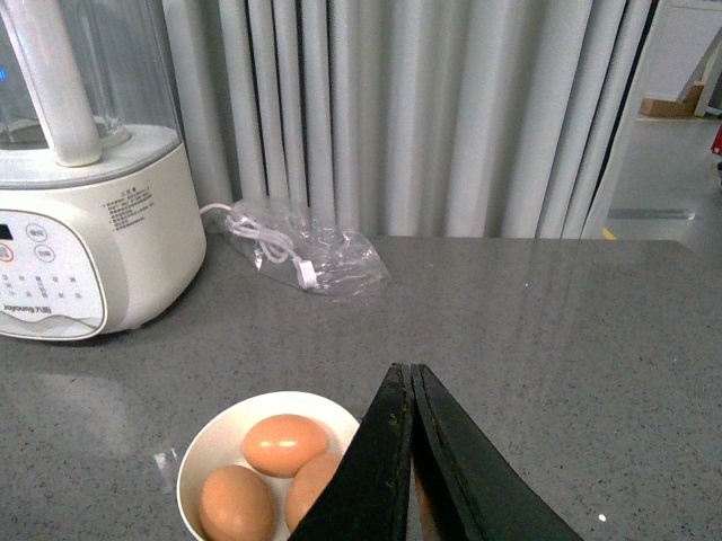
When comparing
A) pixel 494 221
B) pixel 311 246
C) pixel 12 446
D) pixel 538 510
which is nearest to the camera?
pixel 538 510

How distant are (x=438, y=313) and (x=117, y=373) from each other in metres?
0.324

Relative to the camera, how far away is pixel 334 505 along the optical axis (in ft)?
0.201

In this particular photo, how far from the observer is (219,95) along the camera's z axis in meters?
0.577

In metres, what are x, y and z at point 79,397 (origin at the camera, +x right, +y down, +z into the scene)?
(-0.244, 0.105, 0.385)

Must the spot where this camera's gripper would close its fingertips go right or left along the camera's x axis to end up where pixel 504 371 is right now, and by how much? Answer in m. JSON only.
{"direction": "right", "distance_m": 0.125}

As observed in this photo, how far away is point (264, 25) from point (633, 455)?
0.552 meters

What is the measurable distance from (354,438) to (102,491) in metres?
0.321

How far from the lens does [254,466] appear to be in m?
0.302

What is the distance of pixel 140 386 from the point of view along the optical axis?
39.7cm

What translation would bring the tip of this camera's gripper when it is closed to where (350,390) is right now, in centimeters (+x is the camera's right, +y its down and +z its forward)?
(-1.8, 7.8, 29.4)

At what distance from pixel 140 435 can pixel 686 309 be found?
57.2 cm

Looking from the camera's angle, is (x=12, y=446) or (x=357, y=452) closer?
(x=357, y=452)

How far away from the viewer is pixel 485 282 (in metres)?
0.556

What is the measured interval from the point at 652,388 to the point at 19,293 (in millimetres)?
567

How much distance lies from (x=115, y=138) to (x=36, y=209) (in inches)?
4.26

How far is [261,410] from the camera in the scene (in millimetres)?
322

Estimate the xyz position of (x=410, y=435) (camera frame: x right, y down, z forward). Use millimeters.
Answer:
(8, 27, 76)

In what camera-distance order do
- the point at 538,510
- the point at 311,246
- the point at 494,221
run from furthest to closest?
the point at 494,221
the point at 311,246
the point at 538,510

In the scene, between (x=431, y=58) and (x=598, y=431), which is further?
(x=431, y=58)

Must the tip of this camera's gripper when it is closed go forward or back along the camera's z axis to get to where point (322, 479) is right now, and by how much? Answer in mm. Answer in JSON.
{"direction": "forward", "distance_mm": 170}

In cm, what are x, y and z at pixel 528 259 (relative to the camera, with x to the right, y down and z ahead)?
(22.4, -2.2, 60.5)

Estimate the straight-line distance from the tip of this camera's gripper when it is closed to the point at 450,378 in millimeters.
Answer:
325

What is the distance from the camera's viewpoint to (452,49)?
0.563 meters

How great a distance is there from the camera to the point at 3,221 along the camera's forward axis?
357 mm

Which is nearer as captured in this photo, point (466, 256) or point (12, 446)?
point (12, 446)

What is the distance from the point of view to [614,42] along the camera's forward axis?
51.5 cm
